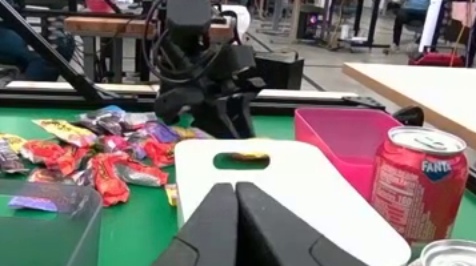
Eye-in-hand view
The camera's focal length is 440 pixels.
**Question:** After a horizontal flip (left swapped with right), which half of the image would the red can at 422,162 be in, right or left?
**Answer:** left

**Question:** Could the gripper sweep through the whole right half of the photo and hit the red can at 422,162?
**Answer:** yes

